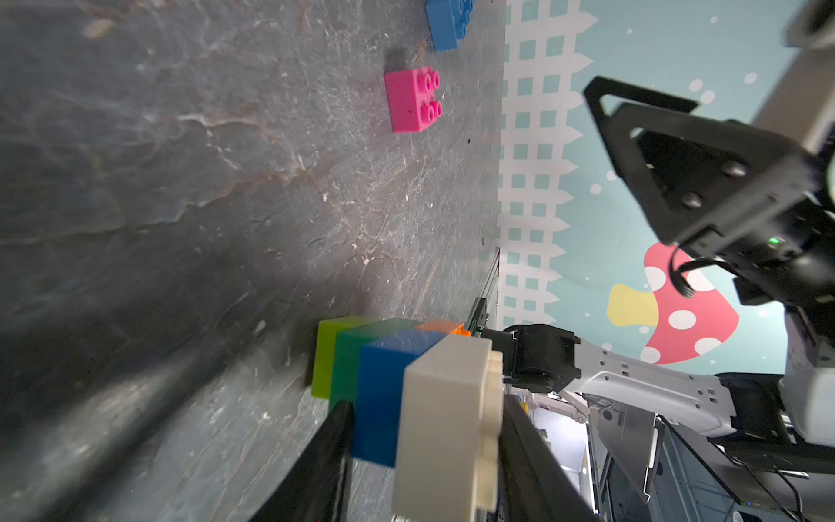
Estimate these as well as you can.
The lateral correction needed for the blue block at 387,354 is to the left.
Along the tool axis, the blue block at 387,354 sits beyond the tool tip by 0.014 meters.
Relative to where the gripper currently aims, the square pink studded brick lies 0.007 meters left and 0.093 meters up.
